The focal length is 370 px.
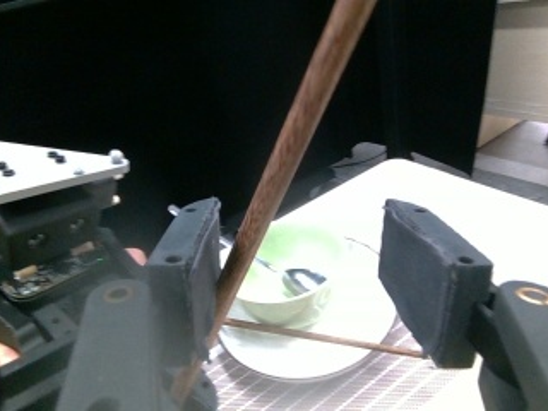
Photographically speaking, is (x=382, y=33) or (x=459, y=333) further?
(x=382, y=33)

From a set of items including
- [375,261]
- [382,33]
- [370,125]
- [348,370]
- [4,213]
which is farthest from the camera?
[370,125]

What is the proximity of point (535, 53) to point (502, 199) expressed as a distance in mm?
1221

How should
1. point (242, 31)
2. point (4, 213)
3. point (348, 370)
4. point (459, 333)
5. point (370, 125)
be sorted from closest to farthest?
point (459, 333) → point (4, 213) → point (348, 370) → point (242, 31) → point (370, 125)

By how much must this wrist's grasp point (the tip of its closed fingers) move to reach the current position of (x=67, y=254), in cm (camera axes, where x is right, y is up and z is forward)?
(-10.9, -1.6, 6.9)

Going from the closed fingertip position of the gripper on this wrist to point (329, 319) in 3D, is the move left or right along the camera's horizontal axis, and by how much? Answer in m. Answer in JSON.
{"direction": "right", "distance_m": 0.048}

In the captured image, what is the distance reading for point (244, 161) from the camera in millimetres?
1435

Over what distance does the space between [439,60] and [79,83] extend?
115.3 cm

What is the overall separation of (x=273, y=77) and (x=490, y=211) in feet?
3.501

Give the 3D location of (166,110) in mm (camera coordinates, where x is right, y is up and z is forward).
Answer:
(-343, 305, 1183)

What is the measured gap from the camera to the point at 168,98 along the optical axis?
117.2 cm

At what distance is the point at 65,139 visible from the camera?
3.415ft

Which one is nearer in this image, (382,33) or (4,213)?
(4,213)

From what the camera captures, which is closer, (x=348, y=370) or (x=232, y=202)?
(x=348, y=370)

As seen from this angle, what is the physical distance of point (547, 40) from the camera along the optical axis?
4.221 feet

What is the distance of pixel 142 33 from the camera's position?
105.5 centimetres

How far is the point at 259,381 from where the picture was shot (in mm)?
330

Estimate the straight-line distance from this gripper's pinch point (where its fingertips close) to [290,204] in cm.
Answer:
159.0

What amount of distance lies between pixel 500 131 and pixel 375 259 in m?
1.884

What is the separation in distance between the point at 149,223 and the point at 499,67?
1.464 m

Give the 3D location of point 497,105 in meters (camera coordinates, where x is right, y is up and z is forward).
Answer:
(0.928, 0.416, 1.550)

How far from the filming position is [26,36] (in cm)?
90.0

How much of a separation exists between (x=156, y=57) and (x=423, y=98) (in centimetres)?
97.3

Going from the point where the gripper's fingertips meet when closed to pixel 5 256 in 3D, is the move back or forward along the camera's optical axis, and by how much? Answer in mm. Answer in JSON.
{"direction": "forward", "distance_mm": 45}

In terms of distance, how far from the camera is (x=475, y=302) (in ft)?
0.234

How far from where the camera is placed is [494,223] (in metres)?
0.430

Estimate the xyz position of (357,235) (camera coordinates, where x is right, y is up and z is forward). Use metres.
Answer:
(0.104, -0.038, 0.469)
